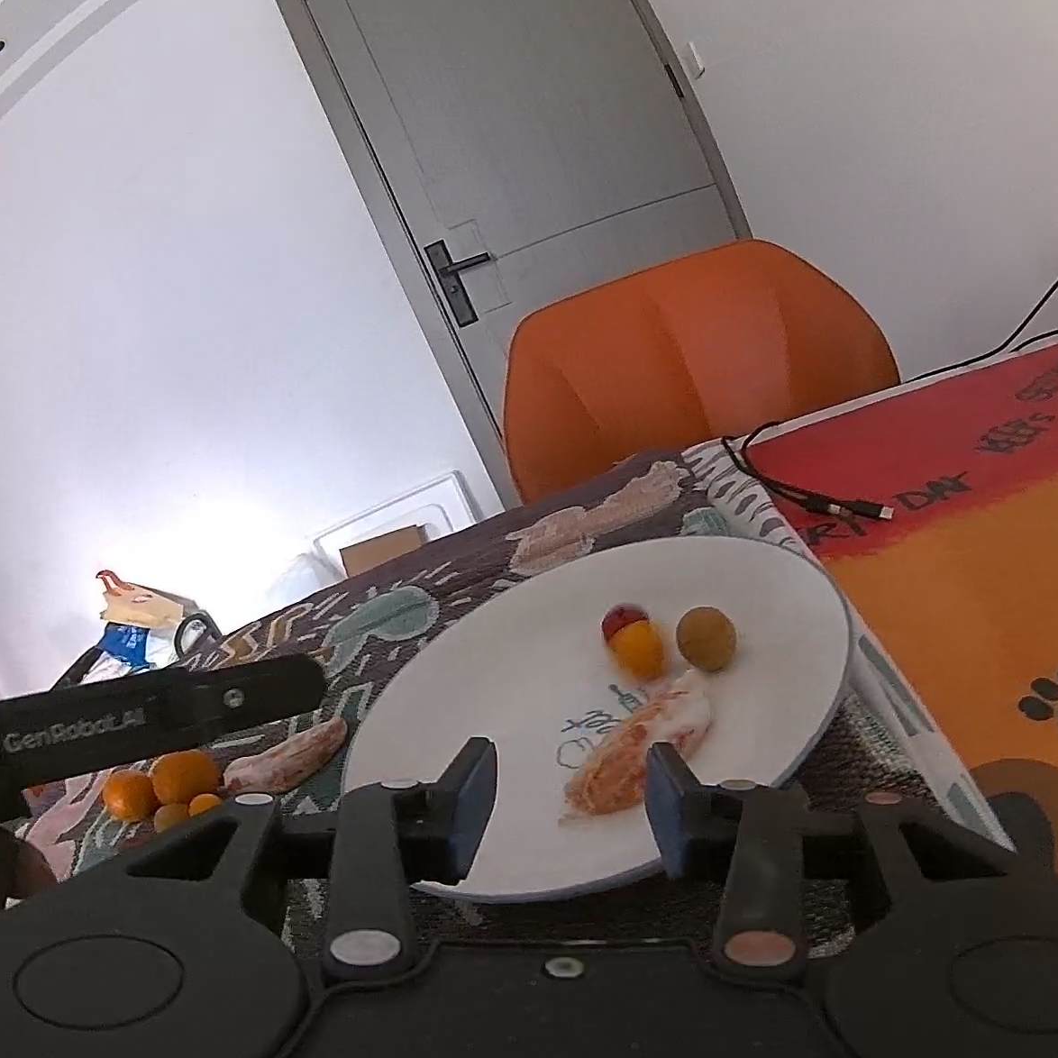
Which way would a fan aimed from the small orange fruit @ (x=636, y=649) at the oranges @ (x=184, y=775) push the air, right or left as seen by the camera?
left
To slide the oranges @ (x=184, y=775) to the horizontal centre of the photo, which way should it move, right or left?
right
